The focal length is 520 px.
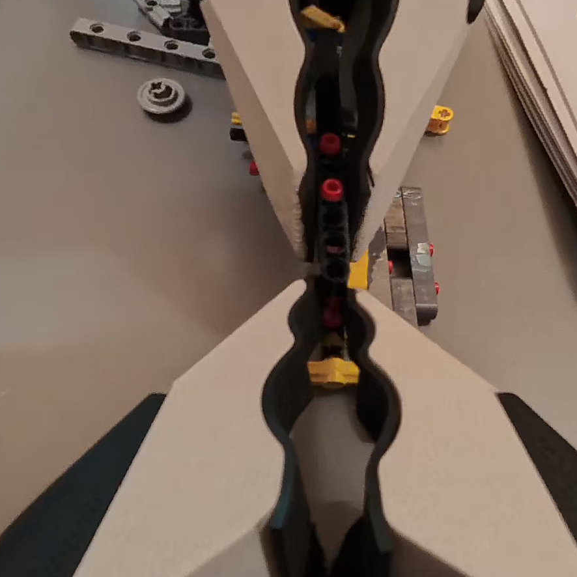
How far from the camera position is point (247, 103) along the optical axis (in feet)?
0.45

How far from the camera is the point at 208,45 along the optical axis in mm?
246

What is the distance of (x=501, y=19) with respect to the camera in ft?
0.84

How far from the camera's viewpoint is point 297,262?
0.627ft

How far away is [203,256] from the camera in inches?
7.59

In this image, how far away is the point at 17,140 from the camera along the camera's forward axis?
221 millimetres

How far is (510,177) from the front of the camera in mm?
212

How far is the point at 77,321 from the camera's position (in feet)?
0.59

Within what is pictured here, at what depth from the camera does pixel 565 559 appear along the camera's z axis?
0.06 m
